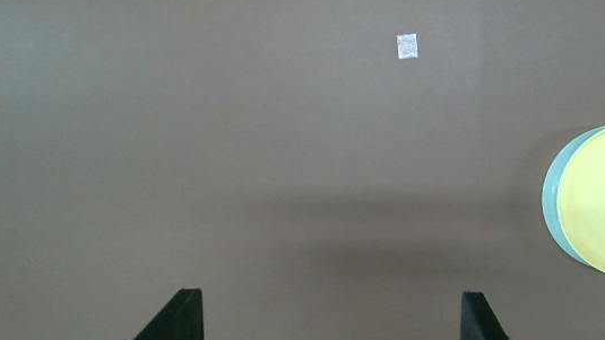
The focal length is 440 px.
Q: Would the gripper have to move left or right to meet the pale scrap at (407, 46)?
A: right
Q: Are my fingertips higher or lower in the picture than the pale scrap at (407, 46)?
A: lower
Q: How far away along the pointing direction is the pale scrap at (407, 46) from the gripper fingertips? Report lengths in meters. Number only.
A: 0.388
